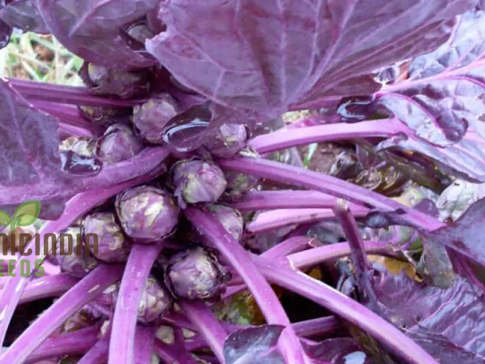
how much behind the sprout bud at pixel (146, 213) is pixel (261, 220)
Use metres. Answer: About 0.109m.
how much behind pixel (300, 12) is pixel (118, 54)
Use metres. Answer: About 0.092m.
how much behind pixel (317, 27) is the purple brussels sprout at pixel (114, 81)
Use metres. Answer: About 0.124m.
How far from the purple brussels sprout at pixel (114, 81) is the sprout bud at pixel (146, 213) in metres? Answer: About 0.076m.
